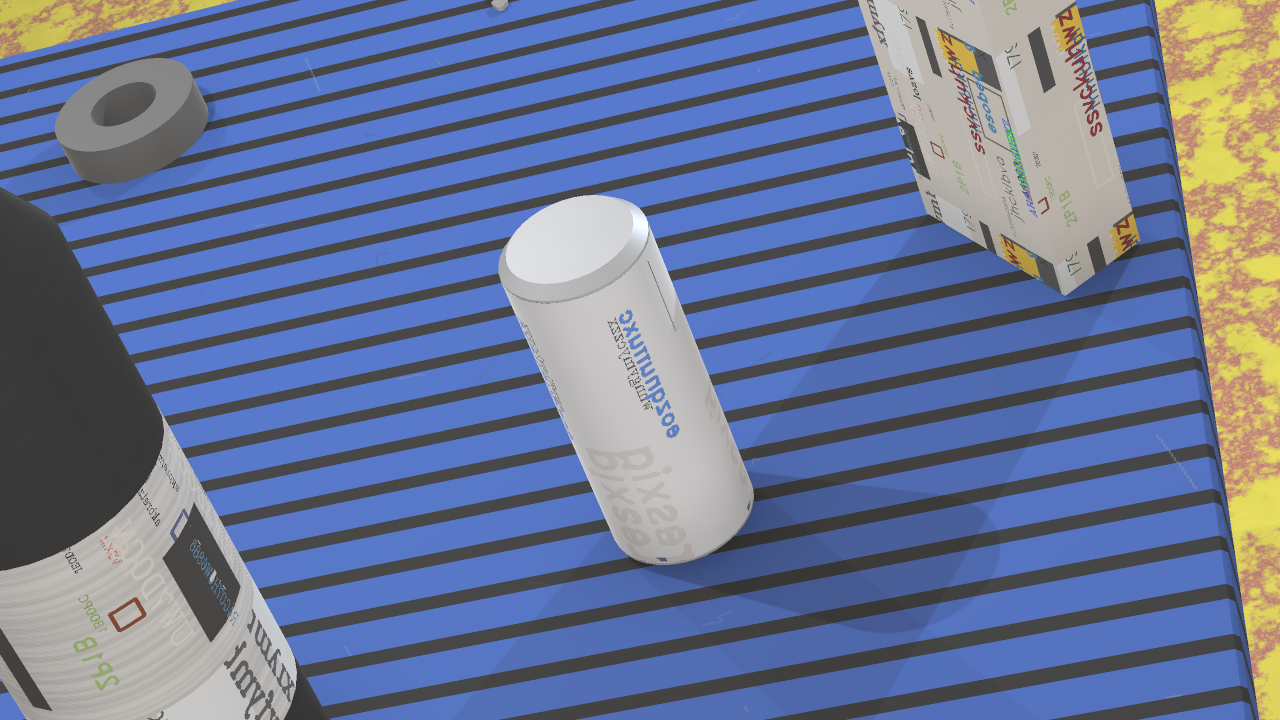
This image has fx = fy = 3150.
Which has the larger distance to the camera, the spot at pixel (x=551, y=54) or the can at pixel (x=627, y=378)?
The spot at pixel (x=551, y=54)
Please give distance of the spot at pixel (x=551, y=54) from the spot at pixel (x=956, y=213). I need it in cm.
26.1 centimetres
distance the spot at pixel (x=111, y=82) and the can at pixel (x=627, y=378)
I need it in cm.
47.8 centimetres
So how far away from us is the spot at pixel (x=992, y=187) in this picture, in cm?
115.8 centimetres
